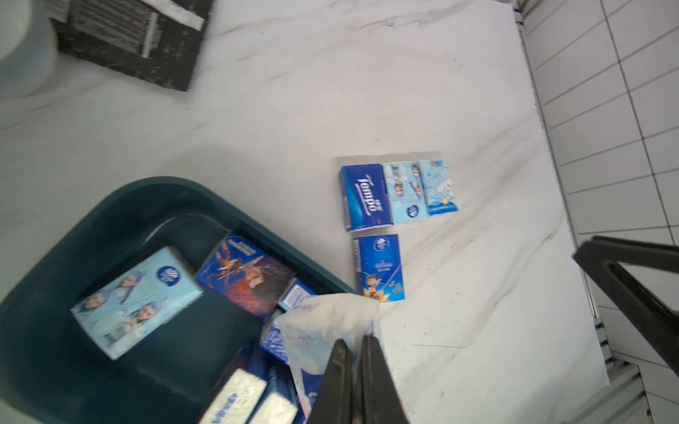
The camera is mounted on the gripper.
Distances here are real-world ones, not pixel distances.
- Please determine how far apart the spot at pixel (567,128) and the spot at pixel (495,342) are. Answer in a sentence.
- The estimated distance from the spot at pixel (495,342) to the spot at pixel (567,128) is 42.1 cm.
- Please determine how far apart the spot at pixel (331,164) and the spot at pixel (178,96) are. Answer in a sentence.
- The estimated distance from the spot at pixel (178,96) to the spot at pixel (331,164) is 17.5 cm.
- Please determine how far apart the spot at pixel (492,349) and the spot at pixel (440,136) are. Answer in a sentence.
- The estimated distance from the spot at pixel (440,136) to the spot at pixel (492,349) is 29.9 cm.
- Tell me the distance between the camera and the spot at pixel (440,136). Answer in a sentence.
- The spot at pixel (440,136) has a depth from the camera of 36.3 cm.
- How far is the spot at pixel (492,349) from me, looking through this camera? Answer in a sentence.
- The z-distance from the camera to the spot at pixel (492,349) is 34.0 cm.
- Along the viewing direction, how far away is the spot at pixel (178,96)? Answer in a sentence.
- From the look of it, the spot at pixel (178,96) is 25.2 cm from the camera.
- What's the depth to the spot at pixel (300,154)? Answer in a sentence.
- The image puts the spot at pixel (300,154) at a depth of 28.6 cm.
